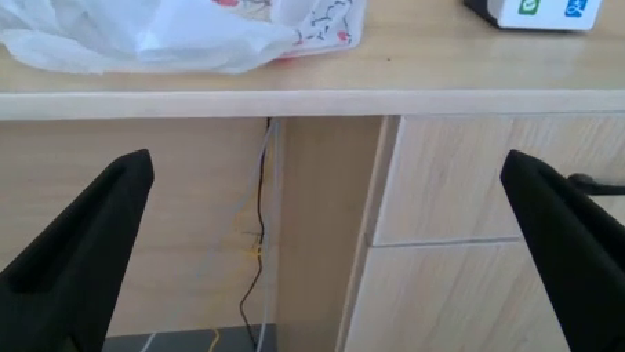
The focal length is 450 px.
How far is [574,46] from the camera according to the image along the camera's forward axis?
401 mm

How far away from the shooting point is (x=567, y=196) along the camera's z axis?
11.4cm

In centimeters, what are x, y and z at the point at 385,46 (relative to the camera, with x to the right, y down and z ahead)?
(5.8, -10.4, 36.6)

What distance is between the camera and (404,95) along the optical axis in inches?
12.23

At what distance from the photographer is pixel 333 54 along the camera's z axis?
349 millimetres

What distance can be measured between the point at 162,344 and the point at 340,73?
100.0cm

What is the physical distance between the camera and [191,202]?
0.898 metres

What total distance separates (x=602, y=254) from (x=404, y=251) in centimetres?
32.6

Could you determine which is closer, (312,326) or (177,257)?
(312,326)

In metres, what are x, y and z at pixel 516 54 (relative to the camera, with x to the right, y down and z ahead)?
(0.167, -0.099, 0.376)

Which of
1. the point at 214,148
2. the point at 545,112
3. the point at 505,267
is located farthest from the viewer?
the point at 214,148

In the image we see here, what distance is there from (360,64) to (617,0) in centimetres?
36.3

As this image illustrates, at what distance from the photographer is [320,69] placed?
325mm

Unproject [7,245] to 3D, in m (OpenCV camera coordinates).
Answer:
(-0.640, 0.145, 0.914)

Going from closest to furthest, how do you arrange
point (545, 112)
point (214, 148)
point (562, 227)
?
point (562, 227)
point (545, 112)
point (214, 148)

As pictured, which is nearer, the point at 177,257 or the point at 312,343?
the point at 312,343

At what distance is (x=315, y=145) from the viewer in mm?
564

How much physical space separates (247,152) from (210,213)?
0.562 feet

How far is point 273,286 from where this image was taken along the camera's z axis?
1064 mm

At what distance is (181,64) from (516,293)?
0.419 m

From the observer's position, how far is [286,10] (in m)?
0.329

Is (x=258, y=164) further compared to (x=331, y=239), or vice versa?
(x=258, y=164)

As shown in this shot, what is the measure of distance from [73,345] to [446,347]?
512mm
